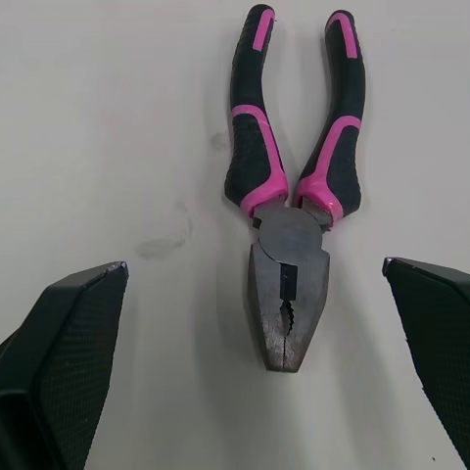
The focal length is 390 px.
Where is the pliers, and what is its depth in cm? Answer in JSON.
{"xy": [289, 263], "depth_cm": 12.7}
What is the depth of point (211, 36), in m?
0.184
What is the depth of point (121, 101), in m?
0.170
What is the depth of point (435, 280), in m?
0.079
